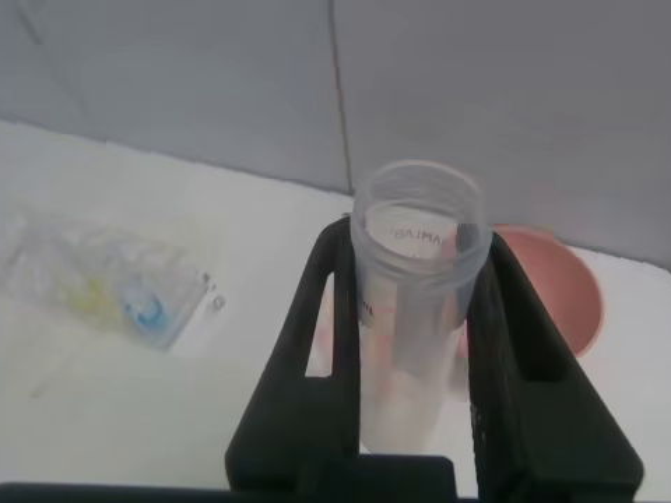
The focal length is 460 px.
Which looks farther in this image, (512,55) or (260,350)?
(260,350)

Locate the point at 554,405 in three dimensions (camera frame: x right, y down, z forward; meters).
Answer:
(0.036, 0.026, 0.072)

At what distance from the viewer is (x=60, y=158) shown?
0.693 meters

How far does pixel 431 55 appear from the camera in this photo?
0.395m

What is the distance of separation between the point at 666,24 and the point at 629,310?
27.2 cm

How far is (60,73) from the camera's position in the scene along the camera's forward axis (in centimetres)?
61.8

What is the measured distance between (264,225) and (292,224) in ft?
0.114

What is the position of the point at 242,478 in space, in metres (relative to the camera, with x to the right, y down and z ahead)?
(-0.013, 0.033, 0.067)

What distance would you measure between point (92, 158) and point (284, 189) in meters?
0.300

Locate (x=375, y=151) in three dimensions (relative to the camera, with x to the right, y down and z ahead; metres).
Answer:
(0.046, -0.112, 0.510)

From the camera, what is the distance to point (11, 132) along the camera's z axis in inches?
29.41

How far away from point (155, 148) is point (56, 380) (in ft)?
1.110

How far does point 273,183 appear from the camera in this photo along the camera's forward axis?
2.013 ft

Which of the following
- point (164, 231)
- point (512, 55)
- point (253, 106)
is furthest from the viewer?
point (164, 231)

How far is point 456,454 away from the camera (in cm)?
38.1

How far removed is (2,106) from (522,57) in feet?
2.488

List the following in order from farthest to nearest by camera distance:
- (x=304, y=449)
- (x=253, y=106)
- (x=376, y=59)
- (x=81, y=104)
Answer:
(x=81, y=104) > (x=253, y=106) > (x=376, y=59) > (x=304, y=449)

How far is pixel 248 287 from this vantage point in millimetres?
515

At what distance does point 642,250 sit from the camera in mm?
463

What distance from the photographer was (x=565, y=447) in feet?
0.215

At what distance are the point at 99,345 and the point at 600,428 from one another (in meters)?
0.514

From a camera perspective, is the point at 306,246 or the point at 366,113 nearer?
the point at 366,113

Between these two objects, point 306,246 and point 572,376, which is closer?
point 572,376
